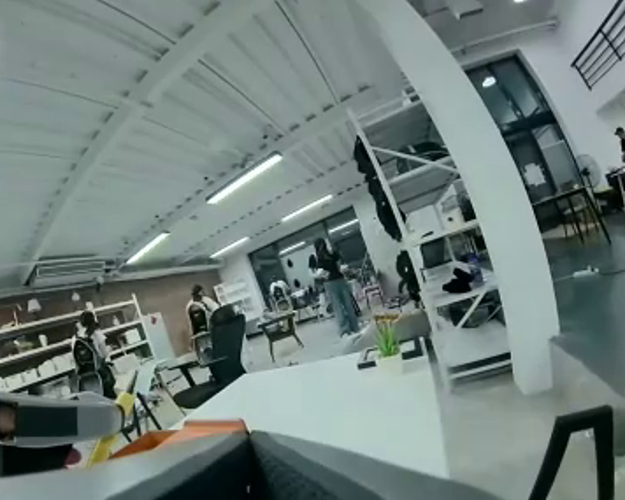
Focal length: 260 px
**Question:** I want to know how far pixel (x=280, y=302) is from the camera.
A. 460 centimetres B. 325 centimetres C. 229 centimetres
**Answer:** A

**Question:** how far away is pixel (x=294, y=258) from pixel (x=55, y=267)
A. 432 centimetres B. 701 centimetres
**Answer:** A

**Question:** Okay, how far behind pixel (x=443, y=404) does pixel (x=283, y=276) sit?
A. 186 centimetres B. 358 centimetres
**Answer:** B

**Question:** pixel (x=72, y=155) further from lens than pixel (x=55, y=267)
A. No B. Yes
**Answer:** A

**Question:** How far is pixel (x=443, y=404) away from pixel (x=283, y=276)?
A. 389 centimetres B. 209 centimetres
**Answer:** A

**Question:** Guess how far pixel (x=459, y=472) is from the lens.
A. 157 centimetres B. 93 centimetres
**Answer:** B

**Question:** How far away does pixel (x=294, y=258) sit from the point where this was shot?
A. 166 centimetres B. 514 centimetres C. 242 centimetres D. 353 centimetres
**Answer:** B

